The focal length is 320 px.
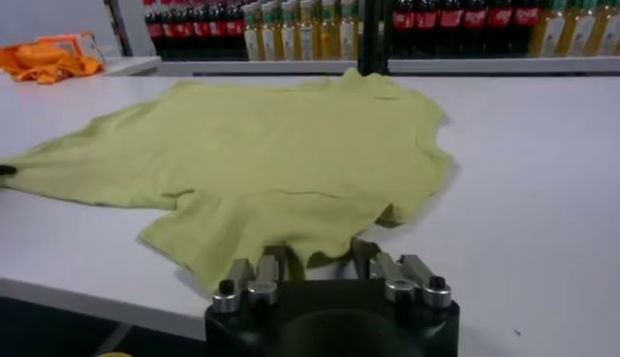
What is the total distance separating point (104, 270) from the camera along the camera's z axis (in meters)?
0.239

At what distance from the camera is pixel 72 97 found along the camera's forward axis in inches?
26.60

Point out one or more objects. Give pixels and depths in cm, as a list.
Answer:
- shirt (272, 156): 37.0 cm

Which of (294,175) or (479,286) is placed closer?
(479,286)

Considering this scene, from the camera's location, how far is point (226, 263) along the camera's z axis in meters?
0.229

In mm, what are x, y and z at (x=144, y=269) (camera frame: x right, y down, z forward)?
(-126, 64, 238)

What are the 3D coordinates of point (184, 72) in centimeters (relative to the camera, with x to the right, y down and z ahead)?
(-52.8, -45.0, 130.9)

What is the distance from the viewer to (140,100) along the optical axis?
24.49 inches

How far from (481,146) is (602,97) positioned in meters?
0.281

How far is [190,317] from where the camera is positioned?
0.201m

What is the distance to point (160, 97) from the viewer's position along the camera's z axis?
1.955 feet

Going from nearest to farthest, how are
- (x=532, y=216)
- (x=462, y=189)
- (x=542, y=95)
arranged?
(x=532, y=216)
(x=462, y=189)
(x=542, y=95)

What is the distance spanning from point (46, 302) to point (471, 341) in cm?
29.0

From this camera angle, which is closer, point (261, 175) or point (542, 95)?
point (261, 175)

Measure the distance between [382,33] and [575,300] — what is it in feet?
3.117

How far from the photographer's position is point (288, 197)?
28.8 cm

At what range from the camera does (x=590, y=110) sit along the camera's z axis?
45.3 cm

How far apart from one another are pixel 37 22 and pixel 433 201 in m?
2.713
